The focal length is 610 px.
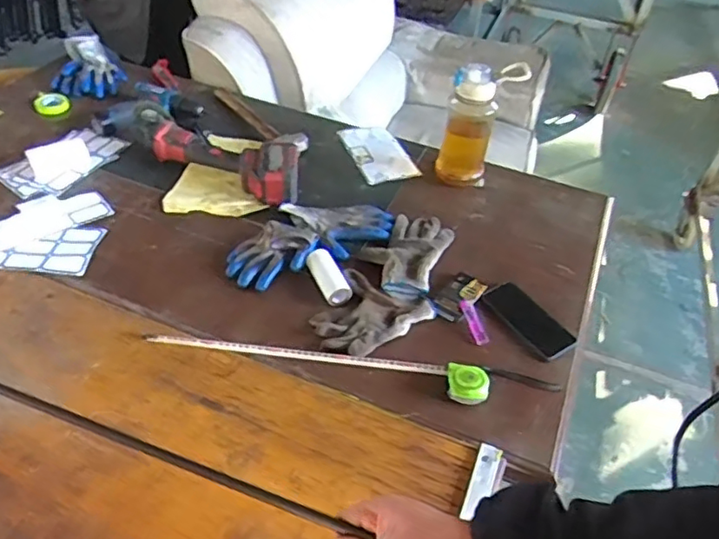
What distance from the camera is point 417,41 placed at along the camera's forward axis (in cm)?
222.7

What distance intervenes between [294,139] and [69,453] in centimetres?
72.0

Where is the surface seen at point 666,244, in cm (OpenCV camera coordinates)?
(117.7, -9.7, 234.7)

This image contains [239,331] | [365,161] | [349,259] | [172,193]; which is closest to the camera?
[239,331]

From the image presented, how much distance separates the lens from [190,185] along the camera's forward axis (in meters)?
1.174

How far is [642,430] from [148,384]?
143.4 centimetres

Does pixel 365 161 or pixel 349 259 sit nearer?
pixel 349 259

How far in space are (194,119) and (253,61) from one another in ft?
0.885

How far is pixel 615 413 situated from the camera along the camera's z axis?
69.71 inches

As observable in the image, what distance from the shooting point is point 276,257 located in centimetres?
103.2

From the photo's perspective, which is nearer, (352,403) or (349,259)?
(352,403)

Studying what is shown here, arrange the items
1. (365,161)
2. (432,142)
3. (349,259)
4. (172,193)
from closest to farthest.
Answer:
(349,259), (172,193), (365,161), (432,142)

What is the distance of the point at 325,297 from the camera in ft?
3.263

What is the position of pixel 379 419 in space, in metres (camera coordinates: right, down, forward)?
(0.028, 0.207, 0.844)

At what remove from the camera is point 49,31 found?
2.198 metres

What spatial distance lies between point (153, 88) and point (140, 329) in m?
0.694

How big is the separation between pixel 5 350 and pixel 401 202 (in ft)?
2.346

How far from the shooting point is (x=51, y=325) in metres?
0.928

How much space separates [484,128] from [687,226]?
1470 mm

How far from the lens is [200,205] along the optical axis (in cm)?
114.7

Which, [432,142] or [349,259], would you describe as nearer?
[349,259]

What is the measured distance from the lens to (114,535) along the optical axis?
2.353 ft

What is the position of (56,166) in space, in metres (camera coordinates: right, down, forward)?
(-0.587, -0.200, 1.190)
